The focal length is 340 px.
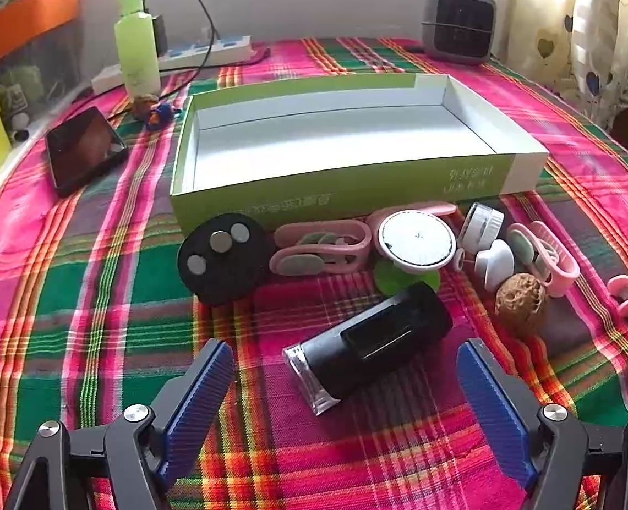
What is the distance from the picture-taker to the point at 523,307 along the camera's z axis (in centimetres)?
12.4

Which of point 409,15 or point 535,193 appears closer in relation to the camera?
point 535,193

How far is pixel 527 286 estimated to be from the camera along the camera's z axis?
13.0cm

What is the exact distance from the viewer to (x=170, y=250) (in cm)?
18.0

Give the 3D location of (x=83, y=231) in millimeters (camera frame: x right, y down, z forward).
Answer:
(-161, -16, 196)

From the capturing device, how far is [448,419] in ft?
0.38

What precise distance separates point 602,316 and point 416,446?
5.19 inches

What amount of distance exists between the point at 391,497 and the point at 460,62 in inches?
21.83

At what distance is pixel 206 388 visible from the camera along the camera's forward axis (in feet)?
0.30

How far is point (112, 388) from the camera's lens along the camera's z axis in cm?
12.7

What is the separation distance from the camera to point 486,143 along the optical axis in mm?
253

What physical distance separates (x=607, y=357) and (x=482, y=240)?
0.10 m

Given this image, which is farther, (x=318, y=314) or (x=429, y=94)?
(x=429, y=94)

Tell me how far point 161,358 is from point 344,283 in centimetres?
9.5

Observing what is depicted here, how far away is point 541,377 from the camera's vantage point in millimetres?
123

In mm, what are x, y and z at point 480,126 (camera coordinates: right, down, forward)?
(142, -112, 253)

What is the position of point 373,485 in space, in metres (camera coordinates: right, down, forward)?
(0.020, 0.084, 0.101)

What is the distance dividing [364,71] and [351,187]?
0.910 feet

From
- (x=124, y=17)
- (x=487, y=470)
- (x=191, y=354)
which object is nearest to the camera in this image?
(x=487, y=470)

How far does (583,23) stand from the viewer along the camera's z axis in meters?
0.37

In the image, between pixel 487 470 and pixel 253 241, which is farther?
pixel 253 241

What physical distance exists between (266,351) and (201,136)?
20.2 cm

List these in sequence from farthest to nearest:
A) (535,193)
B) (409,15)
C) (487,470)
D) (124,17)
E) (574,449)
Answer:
(409,15), (124,17), (535,193), (487,470), (574,449)
